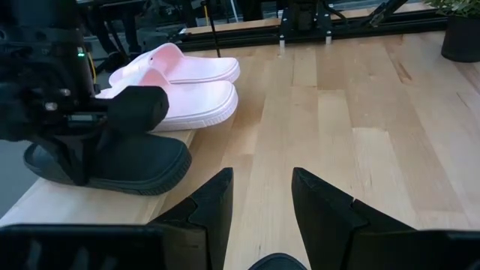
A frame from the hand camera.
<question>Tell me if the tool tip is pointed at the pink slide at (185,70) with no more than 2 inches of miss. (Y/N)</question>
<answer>N</answer>
